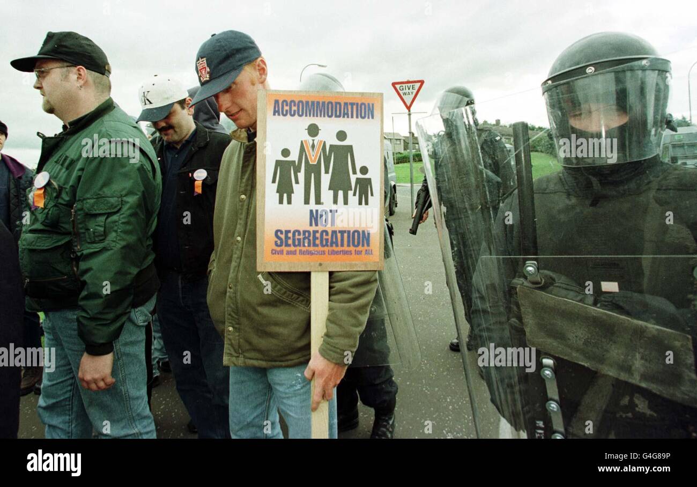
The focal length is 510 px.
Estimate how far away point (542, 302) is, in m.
0.93
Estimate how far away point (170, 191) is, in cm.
166.2
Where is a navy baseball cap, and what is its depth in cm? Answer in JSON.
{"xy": [222, 61], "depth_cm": 122.4}
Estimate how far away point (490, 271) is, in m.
1.03
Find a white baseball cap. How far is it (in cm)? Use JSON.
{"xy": [159, 97], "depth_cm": 173.4}
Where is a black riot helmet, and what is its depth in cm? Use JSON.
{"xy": [608, 100], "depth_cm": 107.5}
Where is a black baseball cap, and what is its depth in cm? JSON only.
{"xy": [67, 53], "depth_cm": 136.4}
